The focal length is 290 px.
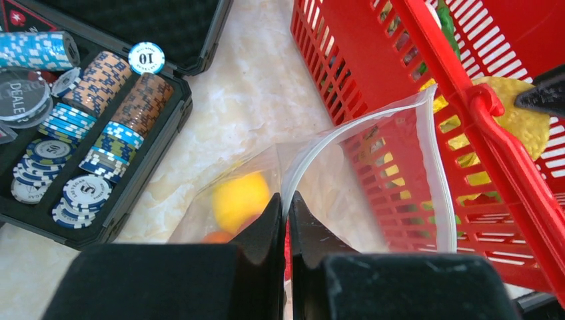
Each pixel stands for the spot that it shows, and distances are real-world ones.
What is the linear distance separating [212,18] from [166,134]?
5.55 inches

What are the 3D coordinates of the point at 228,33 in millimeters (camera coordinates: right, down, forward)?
(-90, -195, 442)

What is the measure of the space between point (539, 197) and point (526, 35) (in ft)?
1.151

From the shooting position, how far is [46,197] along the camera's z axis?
27.1 centimetres

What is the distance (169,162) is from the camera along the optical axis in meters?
0.360

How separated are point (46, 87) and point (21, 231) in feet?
0.504

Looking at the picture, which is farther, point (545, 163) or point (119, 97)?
point (545, 163)

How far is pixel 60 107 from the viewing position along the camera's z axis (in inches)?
11.18

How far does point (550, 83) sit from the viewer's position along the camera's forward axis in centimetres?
24.6

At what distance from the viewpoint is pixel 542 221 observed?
17.0 centimetres

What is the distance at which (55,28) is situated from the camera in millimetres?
316

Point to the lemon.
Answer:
[240,199]

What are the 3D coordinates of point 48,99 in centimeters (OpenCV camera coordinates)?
(-24.4, -6.3, 29.1)

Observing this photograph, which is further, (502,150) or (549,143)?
(549,143)

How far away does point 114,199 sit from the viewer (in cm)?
28.7

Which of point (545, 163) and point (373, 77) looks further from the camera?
point (545, 163)

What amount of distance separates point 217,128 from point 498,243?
1.067 ft

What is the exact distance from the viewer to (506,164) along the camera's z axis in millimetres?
178
